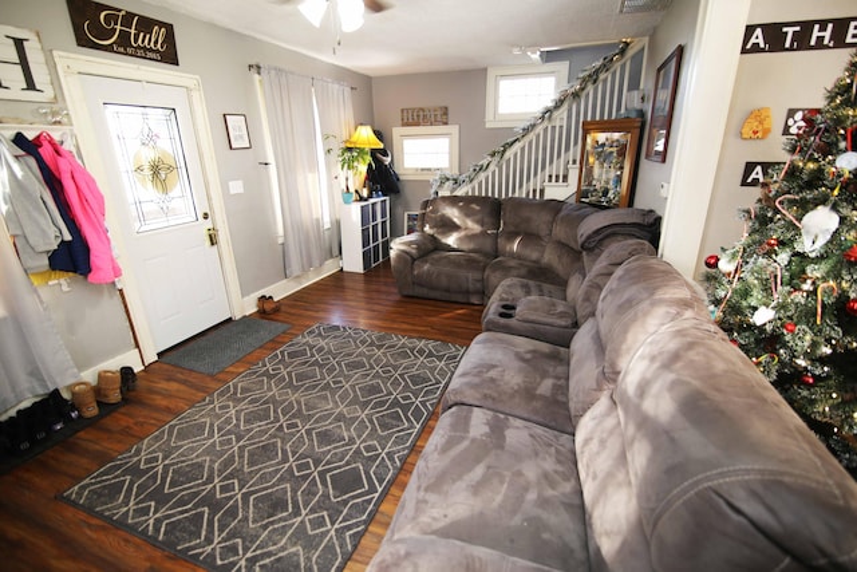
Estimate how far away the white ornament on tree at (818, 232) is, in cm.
116.8
